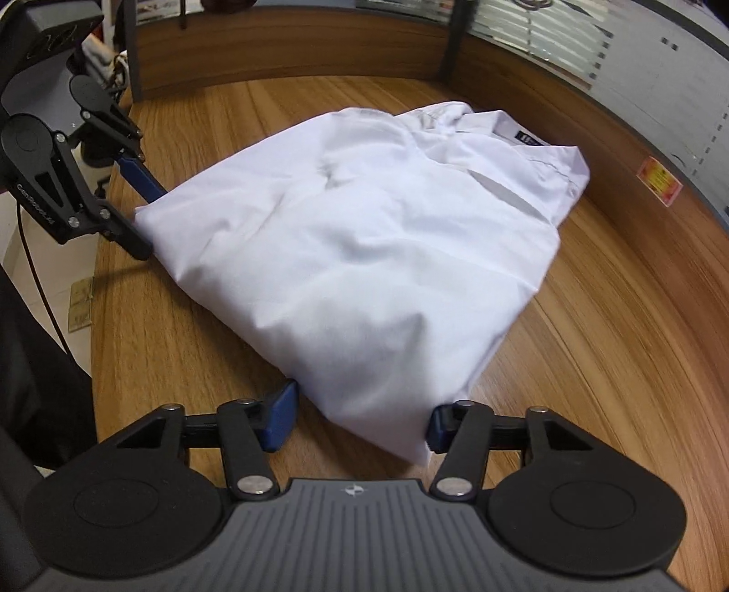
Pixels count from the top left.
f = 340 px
* **the spot at (414, 432) z distance from camera:** 4.6 inches
* **the spot at (162, 348) depth from viewpoint:** 6.9 inches
* **camera depth of the spot at (197, 423):** 3.3 inches
* **the spot at (549, 181) depth estimate:** 11.9 inches
* **camera range to the spot at (593, 232):** 12.5 inches
* **depth order the spot at (507, 573) vs the spot at (471, 61) - farther:** the spot at (471, 61)
* **point-to-point distance the spot at (197, 423)–the spot at (549, 181):** 14.8 inches
* **straight-line distance the spot at (471, 61) to the spot at (414, 432):** 28.2 inches
